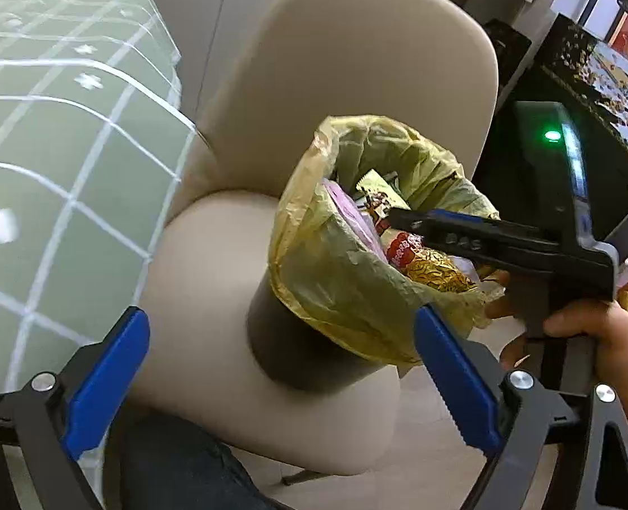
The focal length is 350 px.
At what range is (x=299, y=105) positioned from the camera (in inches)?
19.20

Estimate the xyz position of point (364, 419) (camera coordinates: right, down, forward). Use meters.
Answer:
(0.074, 0.232, 0.443)

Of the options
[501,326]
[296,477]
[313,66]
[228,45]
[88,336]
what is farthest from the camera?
[501,326]

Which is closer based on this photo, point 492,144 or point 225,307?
point 225,307

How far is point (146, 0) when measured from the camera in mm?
249

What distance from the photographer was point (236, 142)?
520mm

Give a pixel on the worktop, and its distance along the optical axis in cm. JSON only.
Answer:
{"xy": [2, 175], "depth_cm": 8.8}

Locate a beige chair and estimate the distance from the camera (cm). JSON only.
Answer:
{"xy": [373, 57], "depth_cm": 44.3}

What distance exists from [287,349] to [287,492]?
599mm

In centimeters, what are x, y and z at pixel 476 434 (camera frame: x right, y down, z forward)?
(4.1, 4.5, 7.1)

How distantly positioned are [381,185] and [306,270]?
5.25 inches

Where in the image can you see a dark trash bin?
(306, 349)

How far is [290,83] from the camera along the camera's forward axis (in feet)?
1.539

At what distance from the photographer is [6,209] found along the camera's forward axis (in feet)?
0.277

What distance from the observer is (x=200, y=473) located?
28.7 centimetres

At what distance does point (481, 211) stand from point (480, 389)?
311mm

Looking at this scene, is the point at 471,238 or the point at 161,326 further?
the point at 161,326

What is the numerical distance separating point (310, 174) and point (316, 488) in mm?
851

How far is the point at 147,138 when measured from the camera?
0.155 meters

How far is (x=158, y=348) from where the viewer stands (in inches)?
15.54
